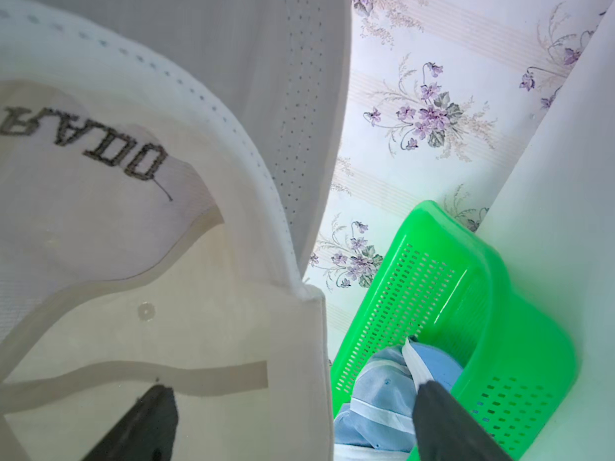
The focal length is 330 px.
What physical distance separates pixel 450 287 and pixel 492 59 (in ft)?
0.935

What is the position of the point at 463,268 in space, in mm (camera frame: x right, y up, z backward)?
(200, -44, -442)

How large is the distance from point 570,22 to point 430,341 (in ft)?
1.366

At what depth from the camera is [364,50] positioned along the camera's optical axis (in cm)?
45.3

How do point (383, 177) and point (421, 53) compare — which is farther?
point (383, 177)

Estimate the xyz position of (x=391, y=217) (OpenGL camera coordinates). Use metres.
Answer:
(0.128, 0.021, -0.523)

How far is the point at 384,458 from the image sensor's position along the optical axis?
0.396 m

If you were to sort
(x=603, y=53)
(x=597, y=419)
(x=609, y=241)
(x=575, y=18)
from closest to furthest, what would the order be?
(x=597, y=419) < (x=609, y=241) < (x=603, y=53) < (x=575, y=18)

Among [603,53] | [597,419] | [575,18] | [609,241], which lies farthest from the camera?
[575,18]

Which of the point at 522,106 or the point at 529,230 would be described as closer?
the point at 529,230

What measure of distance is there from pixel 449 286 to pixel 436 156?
172mm

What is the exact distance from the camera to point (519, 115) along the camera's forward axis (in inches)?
17.73

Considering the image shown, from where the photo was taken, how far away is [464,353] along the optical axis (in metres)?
0.396

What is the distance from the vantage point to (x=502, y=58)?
1.423 feet

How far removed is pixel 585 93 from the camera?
360 mm

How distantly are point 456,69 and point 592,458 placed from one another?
1.317 feet

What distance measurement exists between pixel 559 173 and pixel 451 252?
141 mm

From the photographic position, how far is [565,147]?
0.361m

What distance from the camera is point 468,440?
0.074m

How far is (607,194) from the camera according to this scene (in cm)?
29.3

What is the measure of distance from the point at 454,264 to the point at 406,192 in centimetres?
12.1

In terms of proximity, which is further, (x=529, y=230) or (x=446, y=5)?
(x=446, y=5)

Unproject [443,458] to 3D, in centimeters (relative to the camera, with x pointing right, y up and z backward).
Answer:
(3.2, -5.0, -8.4)
